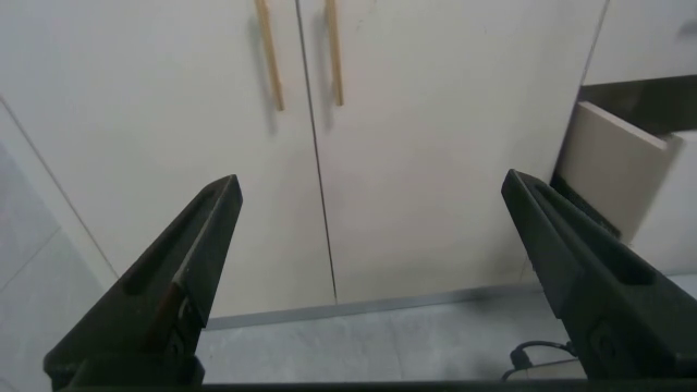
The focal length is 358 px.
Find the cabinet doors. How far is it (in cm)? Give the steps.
Location: (305, 131)
Endpoints: (45, 167), (312, 133)
Size in the image = √((312 − 45)² + (167 − 133)²) = 269 px
Physical size ≈ 41.4 cm
Depth = focal length × physical size ÷ size in the image = 358 × 41.4 ÷ 269 = 55.1 cm
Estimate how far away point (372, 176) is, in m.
0.610
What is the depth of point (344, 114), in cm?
54.0
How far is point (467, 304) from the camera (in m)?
0.896
